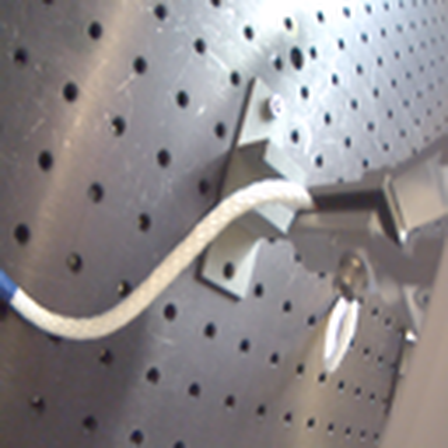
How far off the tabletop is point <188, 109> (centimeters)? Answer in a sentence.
It's 0.0cm up.
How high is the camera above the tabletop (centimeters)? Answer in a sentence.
It's 15.6cm up.
